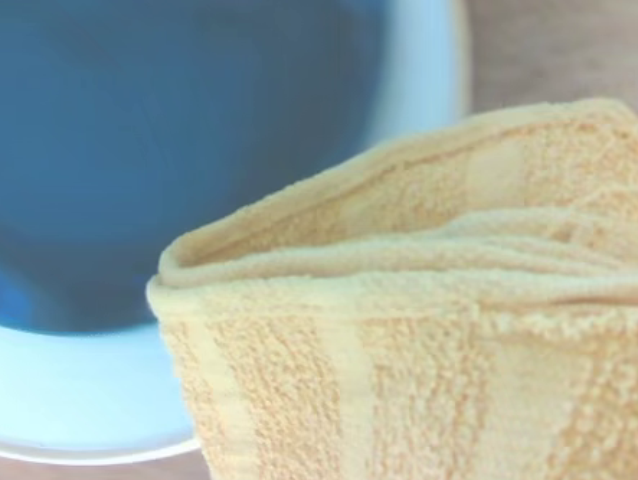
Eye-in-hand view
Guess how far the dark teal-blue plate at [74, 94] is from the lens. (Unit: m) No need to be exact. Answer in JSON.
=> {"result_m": 0.30}
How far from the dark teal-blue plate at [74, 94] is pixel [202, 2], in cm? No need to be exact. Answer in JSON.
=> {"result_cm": 5}
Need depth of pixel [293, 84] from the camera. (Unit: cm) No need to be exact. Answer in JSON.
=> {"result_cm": 29}
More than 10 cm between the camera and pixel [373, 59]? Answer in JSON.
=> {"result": true}
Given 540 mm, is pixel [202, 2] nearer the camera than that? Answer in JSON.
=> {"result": true}
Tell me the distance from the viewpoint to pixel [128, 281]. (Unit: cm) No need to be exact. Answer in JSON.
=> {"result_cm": 30}
